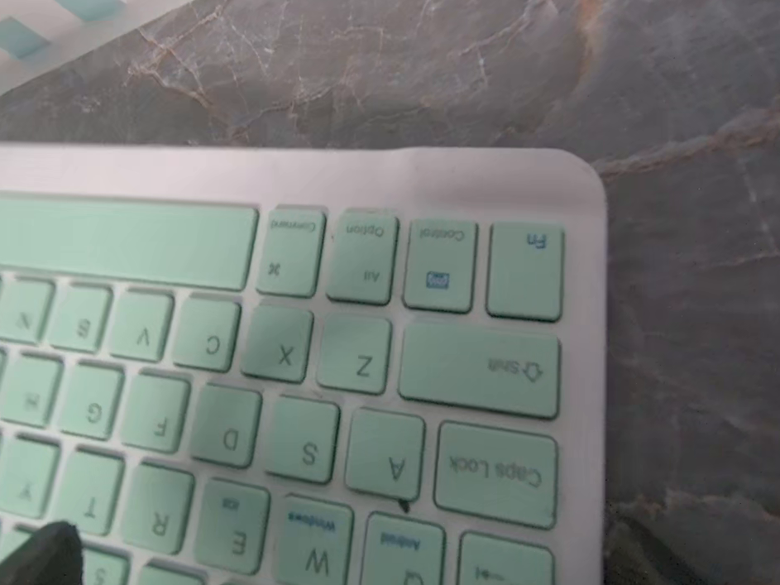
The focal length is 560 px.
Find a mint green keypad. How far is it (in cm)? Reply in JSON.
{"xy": [227, 408], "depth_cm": 12.0}
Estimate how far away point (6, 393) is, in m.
0.14
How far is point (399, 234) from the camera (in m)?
0.12
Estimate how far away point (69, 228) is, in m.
0.14
